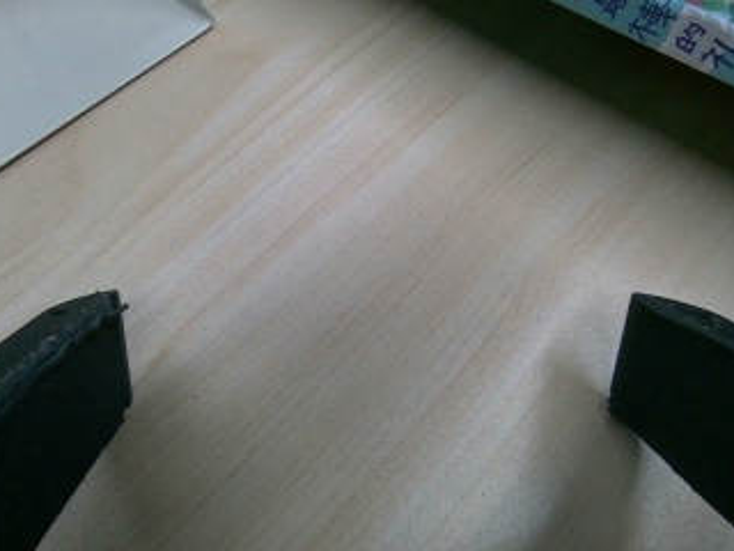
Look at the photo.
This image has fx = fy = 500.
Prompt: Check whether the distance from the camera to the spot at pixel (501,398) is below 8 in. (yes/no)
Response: Yes

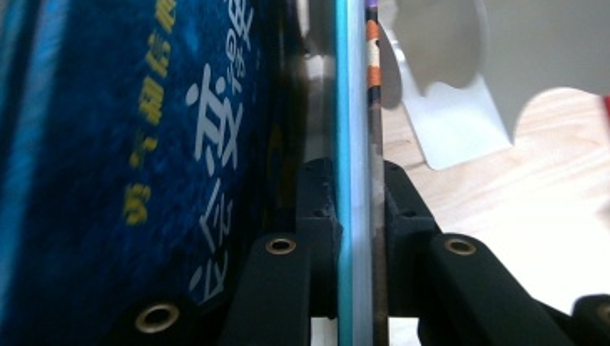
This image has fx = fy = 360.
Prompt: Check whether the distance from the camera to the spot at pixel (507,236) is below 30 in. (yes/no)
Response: Yes

